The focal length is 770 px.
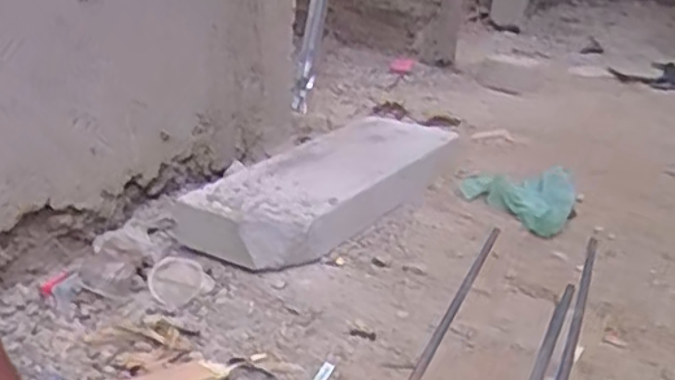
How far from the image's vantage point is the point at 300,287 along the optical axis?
1033mm

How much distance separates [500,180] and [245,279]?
1.600 feet

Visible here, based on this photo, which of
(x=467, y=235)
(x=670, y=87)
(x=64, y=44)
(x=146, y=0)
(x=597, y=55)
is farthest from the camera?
(x=597, y=55)

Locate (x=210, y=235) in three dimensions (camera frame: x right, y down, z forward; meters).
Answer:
(-0.176, 0.063, 1.064)

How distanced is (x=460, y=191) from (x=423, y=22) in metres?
0.889

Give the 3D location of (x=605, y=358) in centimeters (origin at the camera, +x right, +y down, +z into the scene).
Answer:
(31.1, 19.6, 90.3)

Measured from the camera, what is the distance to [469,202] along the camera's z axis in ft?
4.373

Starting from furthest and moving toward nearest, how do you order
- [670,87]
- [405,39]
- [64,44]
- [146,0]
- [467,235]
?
[405,39], [670,87], [467,235], [146,0], [64,44]

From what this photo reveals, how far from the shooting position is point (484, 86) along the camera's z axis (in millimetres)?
2108

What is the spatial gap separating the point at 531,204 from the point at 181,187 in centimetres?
56.5

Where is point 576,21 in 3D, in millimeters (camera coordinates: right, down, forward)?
(829, -585, 2696)

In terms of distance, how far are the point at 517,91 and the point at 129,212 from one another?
4.068 ft

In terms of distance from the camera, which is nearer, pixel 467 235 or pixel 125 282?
pixel 125 282

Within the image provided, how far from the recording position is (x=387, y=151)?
137.0 centimetres

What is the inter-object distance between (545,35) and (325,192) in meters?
1.956

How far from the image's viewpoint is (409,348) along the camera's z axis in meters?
0.922

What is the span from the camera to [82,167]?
0.986 metres

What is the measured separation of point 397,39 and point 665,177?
937 millimetres

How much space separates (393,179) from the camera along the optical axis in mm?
1315

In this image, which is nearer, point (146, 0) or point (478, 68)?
point (146, 0)

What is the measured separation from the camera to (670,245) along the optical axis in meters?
1.145

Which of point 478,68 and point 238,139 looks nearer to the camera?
point 238,139

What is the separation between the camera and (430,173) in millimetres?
1366
